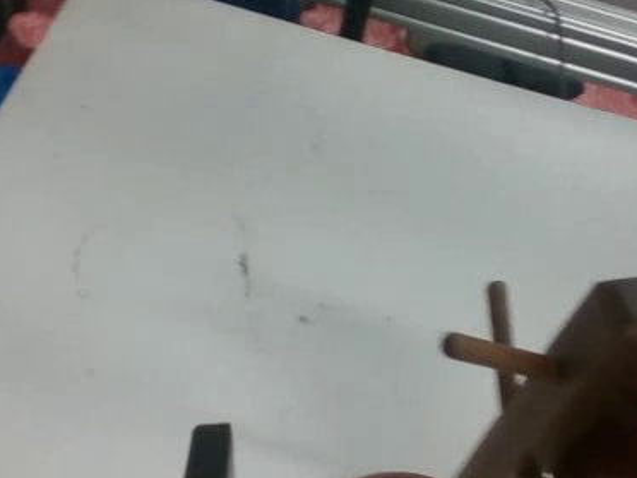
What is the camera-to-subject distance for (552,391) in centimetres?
40.0

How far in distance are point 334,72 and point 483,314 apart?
25.9 cm

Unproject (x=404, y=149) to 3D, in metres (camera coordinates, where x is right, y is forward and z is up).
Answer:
(0.071, 0.845, 0.073)

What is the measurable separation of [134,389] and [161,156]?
206 millimetres

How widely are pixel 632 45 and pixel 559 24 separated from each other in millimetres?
81

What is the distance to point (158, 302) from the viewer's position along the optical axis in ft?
2.324

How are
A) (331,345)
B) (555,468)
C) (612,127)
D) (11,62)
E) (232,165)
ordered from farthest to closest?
1. (11,62)
2. (612,127)
3. (232,165)
4. (331,345)
5. (555,468)

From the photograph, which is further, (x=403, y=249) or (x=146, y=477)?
(x=403, y=249)

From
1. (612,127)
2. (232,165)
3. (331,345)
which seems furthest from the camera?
(612,127)

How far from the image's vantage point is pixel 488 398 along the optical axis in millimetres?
711

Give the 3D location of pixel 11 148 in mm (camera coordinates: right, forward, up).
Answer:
(-229, 769, 68)

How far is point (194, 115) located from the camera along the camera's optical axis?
0.825 meters

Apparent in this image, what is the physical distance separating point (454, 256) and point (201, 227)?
0.632 ft

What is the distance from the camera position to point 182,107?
2.721ft

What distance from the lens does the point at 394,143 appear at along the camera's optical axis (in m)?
0.847

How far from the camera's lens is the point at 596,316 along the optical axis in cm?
36.7

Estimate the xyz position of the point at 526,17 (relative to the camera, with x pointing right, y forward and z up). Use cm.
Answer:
(21.4, 107.3, 22.7)

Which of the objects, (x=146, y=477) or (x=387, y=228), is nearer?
(x=146, y=477)

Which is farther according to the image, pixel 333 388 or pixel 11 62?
pixel 11 62

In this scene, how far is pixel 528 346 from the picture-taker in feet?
2.445

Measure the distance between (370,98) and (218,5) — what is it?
0.534 feet

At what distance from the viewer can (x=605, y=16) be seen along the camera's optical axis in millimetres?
1102

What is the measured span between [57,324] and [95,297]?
1.29 inches
